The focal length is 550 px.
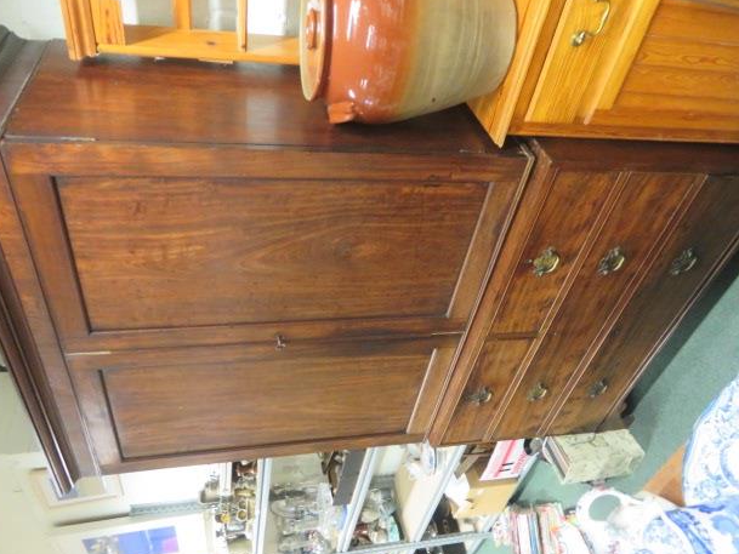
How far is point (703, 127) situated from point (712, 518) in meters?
0.50

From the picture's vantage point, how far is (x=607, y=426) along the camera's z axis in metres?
1.23

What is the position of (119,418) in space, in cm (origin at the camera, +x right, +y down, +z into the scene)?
(-40, 23, 88)

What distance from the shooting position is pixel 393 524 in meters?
1.91

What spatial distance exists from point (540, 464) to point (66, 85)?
1583 mm

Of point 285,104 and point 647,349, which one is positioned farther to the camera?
point 647,349

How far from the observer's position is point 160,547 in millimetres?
1855

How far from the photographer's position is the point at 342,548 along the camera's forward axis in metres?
1.76

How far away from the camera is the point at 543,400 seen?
108 centimetres

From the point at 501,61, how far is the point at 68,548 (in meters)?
1.83

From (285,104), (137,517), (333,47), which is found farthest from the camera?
(137,517)

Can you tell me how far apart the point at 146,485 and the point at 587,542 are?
50.0 inches

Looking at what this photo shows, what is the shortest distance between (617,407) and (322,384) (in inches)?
26.3

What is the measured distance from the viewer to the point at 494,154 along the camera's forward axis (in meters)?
0.68

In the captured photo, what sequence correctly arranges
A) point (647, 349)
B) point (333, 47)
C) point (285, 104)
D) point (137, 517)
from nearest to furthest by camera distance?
point (333, 47)
point (285, 104)
point (647, 349)
point (137, 517)

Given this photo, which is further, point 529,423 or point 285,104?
point 529,423

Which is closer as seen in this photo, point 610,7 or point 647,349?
point 610,7

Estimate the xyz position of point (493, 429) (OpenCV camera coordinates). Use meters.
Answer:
(0.25, 0.31, 1.11)

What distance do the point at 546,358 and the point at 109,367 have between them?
72cm

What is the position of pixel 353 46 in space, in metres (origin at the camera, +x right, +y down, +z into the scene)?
(-0.02, -0.24, 0.57)

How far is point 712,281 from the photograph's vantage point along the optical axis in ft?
3.48

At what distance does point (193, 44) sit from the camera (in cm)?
73

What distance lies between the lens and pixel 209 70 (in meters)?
0.75
